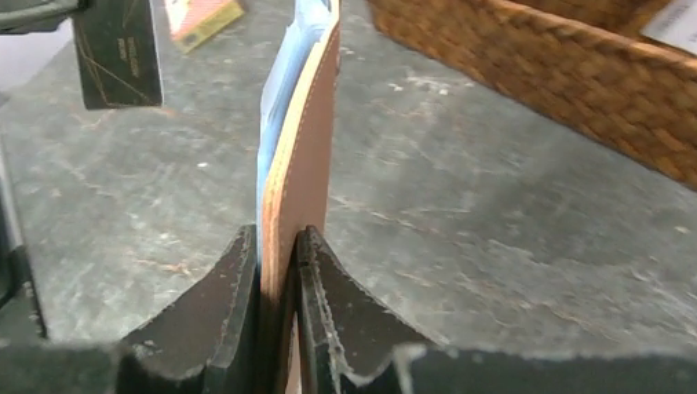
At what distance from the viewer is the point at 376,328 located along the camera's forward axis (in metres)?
0.085

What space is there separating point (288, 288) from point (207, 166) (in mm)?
315

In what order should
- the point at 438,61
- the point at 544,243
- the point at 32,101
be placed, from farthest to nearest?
the point at 32,101 > the point at 438,61 > the point at 544,243

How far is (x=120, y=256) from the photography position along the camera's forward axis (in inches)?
16.20

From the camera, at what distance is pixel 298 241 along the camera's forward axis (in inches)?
5.11

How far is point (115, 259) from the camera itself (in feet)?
1.353

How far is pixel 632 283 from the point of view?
0.255 m

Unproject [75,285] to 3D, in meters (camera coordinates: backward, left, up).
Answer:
(-0.417, 0.199, -0.065)

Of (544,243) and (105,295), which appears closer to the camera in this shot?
(544,243)

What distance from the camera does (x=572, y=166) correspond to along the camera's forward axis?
29.4 centimetres

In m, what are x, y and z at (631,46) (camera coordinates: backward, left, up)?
(-0.218, -0.099, 0.053)

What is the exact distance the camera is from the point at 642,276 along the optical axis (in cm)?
25.5

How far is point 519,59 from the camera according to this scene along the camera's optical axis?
285mm

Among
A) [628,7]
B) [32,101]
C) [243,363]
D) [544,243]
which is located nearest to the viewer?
[243,363]

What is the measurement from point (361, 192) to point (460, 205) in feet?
0.197

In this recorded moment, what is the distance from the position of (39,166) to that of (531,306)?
46.6cm

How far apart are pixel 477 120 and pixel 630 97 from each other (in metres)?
0.098

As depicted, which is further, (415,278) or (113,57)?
(415,278)

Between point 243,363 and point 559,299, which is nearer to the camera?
point 243,363

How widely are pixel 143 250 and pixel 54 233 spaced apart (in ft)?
0.382

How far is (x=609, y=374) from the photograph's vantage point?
35 millimetres

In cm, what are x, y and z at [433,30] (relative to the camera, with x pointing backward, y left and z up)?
(-33.8, -4.7, 9.4)

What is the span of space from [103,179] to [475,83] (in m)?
0.306
